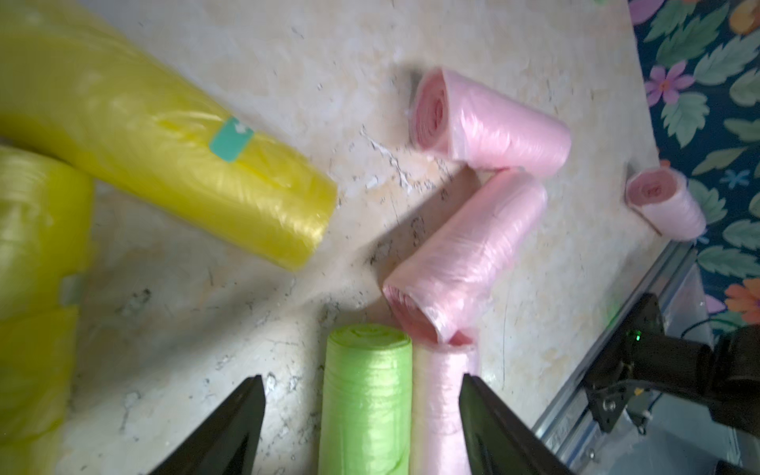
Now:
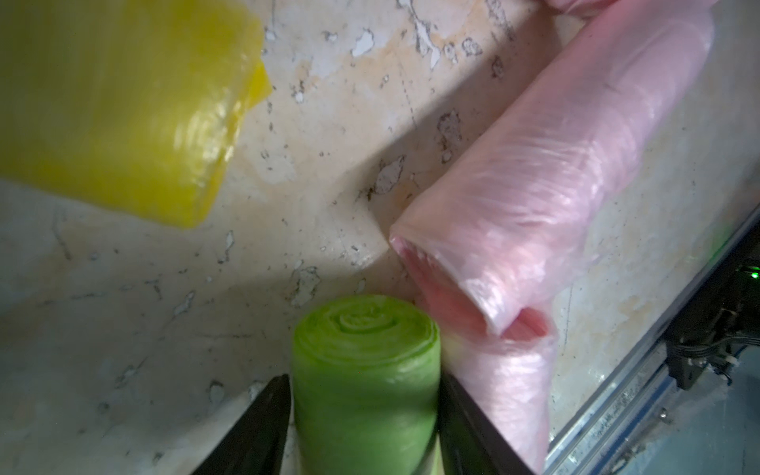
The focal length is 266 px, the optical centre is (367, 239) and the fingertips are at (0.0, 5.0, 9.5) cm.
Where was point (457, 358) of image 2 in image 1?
[422, 359]
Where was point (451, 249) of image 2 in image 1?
[417, 291]
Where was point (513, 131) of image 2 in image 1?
[449, 233]
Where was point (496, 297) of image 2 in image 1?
[440, 317]
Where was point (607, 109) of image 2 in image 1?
[493, 226]
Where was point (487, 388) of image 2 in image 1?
[438, 375]
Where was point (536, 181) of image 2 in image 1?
[459, 259]
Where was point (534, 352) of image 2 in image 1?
[463, 352]
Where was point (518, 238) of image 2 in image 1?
[451, 287]
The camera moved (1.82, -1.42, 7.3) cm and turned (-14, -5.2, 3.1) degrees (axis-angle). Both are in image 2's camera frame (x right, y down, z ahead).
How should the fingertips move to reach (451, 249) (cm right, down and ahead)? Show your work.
In image 1: (417, 291)
Lens distortion: small, but non-square pixels can throw off triangulation
Depth: about 7.8 cm
Right of the camera = (x - centre x) * depth / focal length = (451 - 367) * 7.8 / 266 = 2.5 cm
Down from the camera = (y - centre y) * depth / focal length = (249 - 239) * 7.8 / 266 = 0.3 cm
Offset = (right, down, depth) - fingertips = (2.5, 0.3, 7.8) - (0.0, 5.0, 9.5) = (2.5, -4.7, -1.7) cm
Between the fingers? no
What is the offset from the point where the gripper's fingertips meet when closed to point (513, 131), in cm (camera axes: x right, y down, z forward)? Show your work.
In image 1: (449, 233)
Lens distortion: small
Without the rotation = (449, 233) rotated by (14, 5.2, -3.1) degrees = (478, 159)
Parallax in x = 478 - 513 = -35 px
Pixels from centre = 478 - 367 = 111 px
Depth = (focal length * move right - pixels from centre * move ahead) / parallax = (266 * 1.82 - 111 * 7.3) / (-35) = (484.12 - 810.3) / (-35) = -326.18 / (-35) = 9.3 cm
Right of the camera: about 5.1 cm
Down from the camera: about -3.5 cm
Offset = (right, down, depth) - fingertips = (5.1, -3.5, 9.3) - (0.0, 5.0, 9.5) = (5.1, -8.5, -0.2) cm
Between the fingers? no
